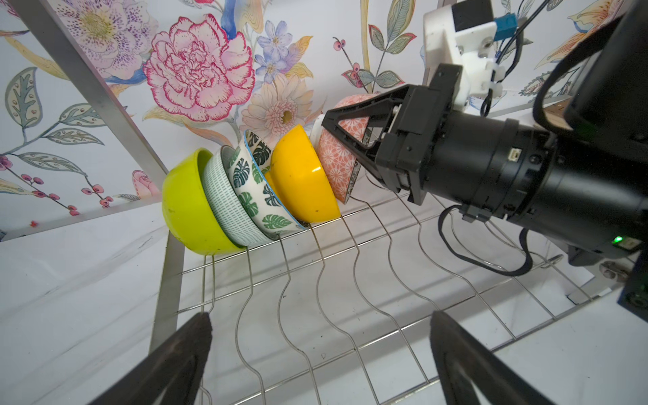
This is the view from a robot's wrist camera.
camera frame: the location of the lime-yellow bowl located at (190, 218) relative to the dish rack located at (320, 304), as left/right, up/down, forward/back distances?
[a] right 11.6 cm, down 9.1 cm, back 4.4 cm
[b] left 11.6 cm, down 9.1 cm, back 4.4 cm
[c] right 11.6 cm, up 9.1 cm, back 4.4 cm
[d] left 11.6 cm, up 9.1 cm, back 4.4 cm
d
Which way, right or left, must a person slide the leaf-print bowl located at (273, 218) in this image to put it in line with the gripper?
[a] right
[b] left
a
The dish rack located at (320, 304) is the goal: which vertical direction on screen gets the leaf-print bowl located at (273, 218) there?
[a] down
[b] up
a
